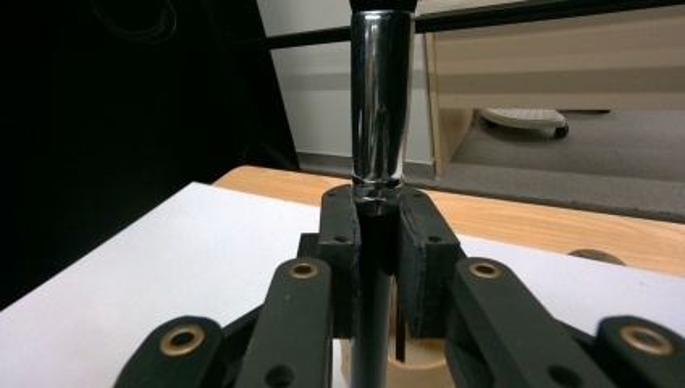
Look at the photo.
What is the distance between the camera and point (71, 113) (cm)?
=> 110.6 cm
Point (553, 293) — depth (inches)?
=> 10.9 in
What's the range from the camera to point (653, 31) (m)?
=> 1.012 m
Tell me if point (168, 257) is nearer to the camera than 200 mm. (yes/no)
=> No
